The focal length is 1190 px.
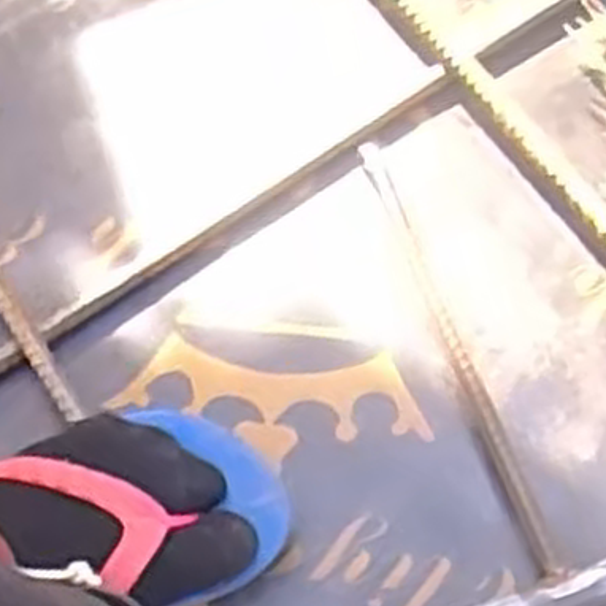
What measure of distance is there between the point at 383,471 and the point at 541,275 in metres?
0.143

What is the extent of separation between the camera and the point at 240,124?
27.73 inches

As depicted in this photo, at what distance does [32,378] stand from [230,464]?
12.9 cm

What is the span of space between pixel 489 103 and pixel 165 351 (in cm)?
23.8

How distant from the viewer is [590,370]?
638 millimetres

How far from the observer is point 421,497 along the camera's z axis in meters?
0.613

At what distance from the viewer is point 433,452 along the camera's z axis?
24.59 inches

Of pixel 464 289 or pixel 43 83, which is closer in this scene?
pixel 464 289

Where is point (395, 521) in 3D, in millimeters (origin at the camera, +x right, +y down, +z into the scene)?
(48, 112, 608)

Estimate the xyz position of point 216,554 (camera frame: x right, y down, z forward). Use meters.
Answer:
(-0.040, 0.118, 0.561)

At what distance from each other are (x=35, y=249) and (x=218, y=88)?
0.145 meters

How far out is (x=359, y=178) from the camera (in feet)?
2.261

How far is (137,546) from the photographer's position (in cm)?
54.1

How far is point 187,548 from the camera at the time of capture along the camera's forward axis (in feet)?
1.832

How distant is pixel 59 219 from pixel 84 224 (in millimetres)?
15

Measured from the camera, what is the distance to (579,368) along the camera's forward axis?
2.096ft

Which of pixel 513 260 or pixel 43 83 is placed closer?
pixel 513 260

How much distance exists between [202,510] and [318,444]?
0.083 metres

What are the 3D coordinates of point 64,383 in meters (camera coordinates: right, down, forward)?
(-0.124, 0.042, 0.628)

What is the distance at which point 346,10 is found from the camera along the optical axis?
73.5 cm
